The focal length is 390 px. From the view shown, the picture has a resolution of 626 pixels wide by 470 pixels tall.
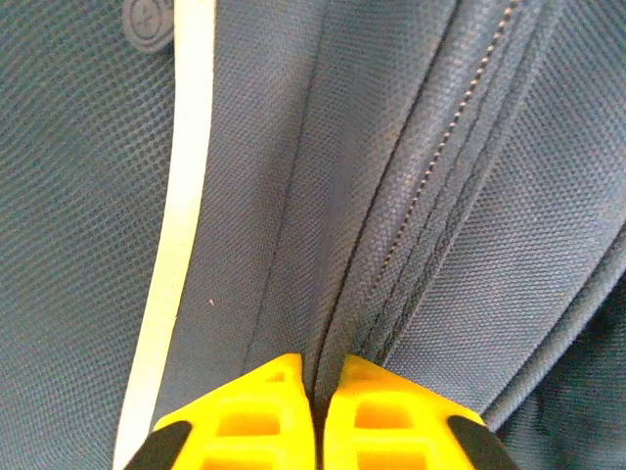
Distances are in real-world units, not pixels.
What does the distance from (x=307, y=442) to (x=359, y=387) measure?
0.061ft

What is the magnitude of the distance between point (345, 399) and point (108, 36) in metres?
0.101

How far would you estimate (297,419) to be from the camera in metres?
0.063

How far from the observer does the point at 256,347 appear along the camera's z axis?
0.357ft

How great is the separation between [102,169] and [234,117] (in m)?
0.041

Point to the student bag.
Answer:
(469, 196)

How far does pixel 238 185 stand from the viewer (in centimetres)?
9.8

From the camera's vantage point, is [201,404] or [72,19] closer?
[201,404]

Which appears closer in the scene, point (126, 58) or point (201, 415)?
point (201, 415)

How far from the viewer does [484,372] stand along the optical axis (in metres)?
0.094

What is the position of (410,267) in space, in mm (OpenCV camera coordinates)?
(19, 6, 74)

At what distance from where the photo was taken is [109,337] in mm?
113

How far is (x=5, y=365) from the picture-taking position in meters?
0.116

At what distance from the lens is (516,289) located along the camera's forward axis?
0.083m

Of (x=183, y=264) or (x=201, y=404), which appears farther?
(x=183, y=264)

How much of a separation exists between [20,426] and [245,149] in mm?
111

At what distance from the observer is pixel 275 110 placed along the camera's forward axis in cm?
9.1

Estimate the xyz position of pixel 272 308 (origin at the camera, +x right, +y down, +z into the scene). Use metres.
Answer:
(-0.011, 0.020, 0.103)
